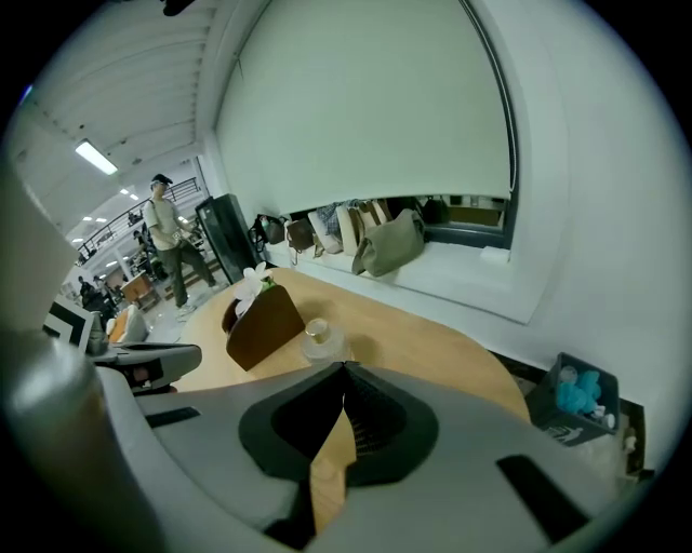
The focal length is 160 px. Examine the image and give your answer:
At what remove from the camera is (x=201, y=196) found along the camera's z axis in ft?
10.013

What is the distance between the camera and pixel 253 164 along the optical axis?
4.664 feet

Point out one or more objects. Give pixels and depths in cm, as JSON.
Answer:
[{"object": "container", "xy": [319, 336], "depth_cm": 19.8}]

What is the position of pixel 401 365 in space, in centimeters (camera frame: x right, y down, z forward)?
(8.9, 13.4, 23.0)

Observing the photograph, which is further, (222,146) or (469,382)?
(222,146)

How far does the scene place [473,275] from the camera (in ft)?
1.519

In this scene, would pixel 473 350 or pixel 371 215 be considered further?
pixel 371 215

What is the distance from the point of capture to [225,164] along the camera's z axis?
2094 millimetres

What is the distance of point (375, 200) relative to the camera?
762 mm

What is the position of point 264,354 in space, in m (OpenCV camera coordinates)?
(-0.156, 0.147, 0.284)

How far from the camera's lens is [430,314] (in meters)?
0.630

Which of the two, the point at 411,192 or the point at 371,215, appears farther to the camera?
the point at 371,215

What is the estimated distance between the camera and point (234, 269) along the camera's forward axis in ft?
5.288

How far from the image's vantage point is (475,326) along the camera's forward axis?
497 mm

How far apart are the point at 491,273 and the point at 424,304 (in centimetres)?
27.7

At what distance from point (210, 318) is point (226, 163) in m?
2.988

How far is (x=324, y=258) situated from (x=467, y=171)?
2.643ft

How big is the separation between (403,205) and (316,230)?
48.1 cm
